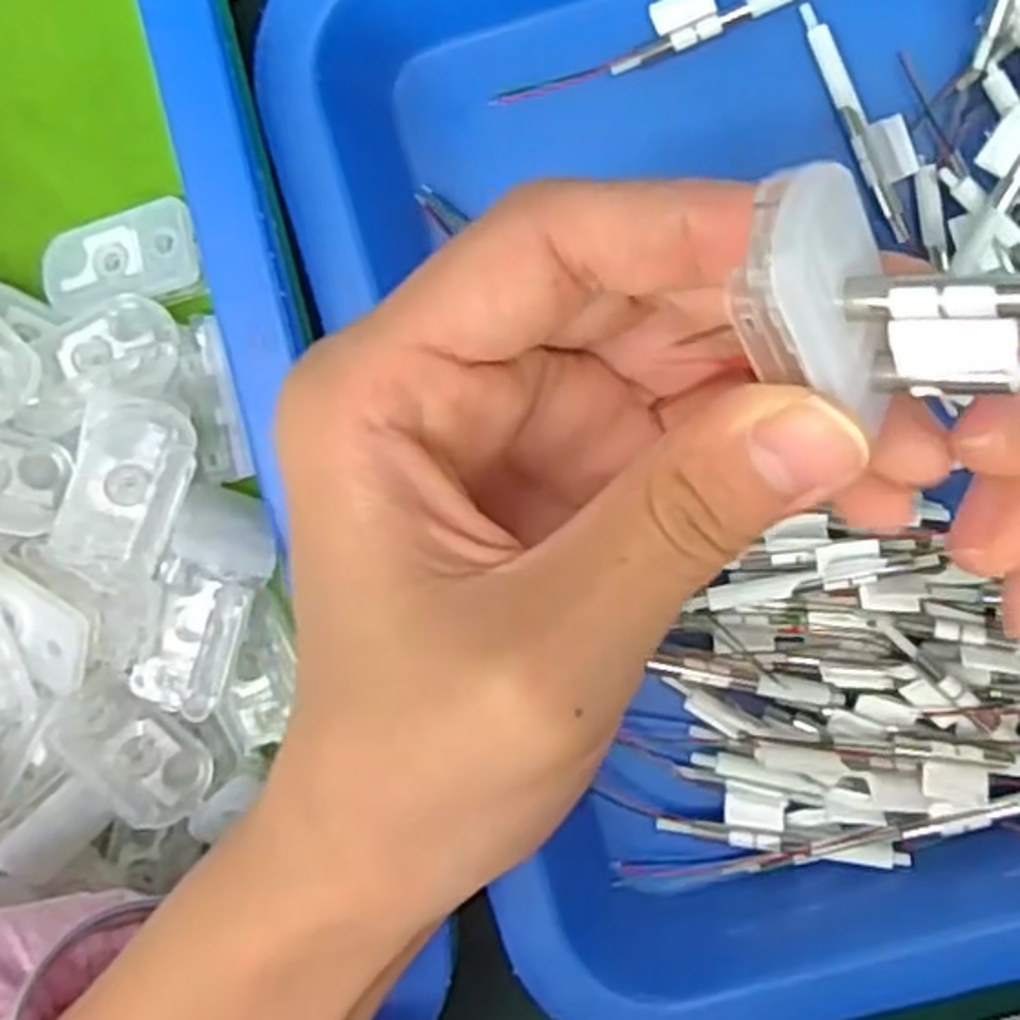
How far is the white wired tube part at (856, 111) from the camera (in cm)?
25.2
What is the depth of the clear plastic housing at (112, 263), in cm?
24.4
